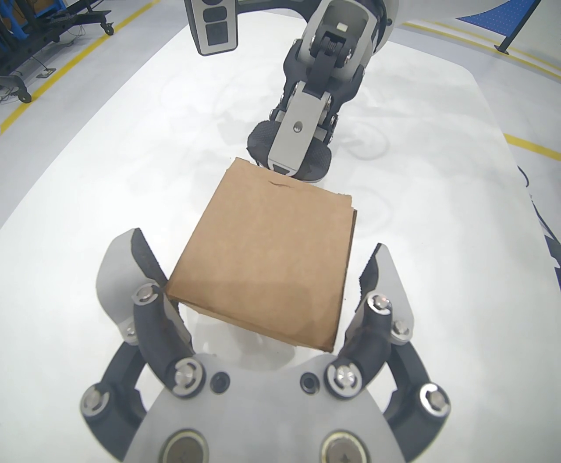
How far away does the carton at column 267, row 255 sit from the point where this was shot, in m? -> 0.107 meters.
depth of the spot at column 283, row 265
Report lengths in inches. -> 4.1 inches.
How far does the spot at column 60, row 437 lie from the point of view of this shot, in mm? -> 119 millimeters.
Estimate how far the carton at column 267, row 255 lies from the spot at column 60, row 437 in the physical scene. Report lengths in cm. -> 19.0 centimeters.
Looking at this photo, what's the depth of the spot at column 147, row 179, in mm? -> 216 millimeters.
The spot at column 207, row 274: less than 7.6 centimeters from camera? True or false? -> False.
